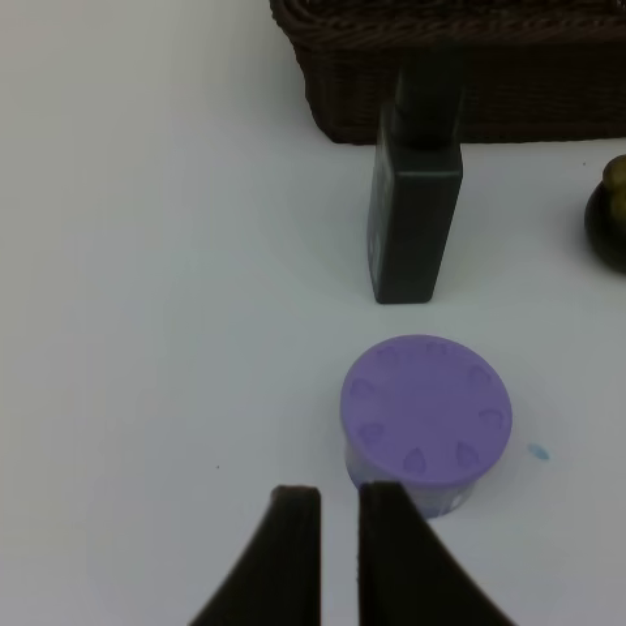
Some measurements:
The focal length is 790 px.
**Question:** Is the left half of the image free of the purple-lidded tub located at x=425, y=410?
Options: no | yes
**Answer:** yes

**Question:** Sliding the bottle located at x=417, y=179 straight sideways out of the frame, which way is the shorter trip, right or left?
Options: right | left
**Answer:** right

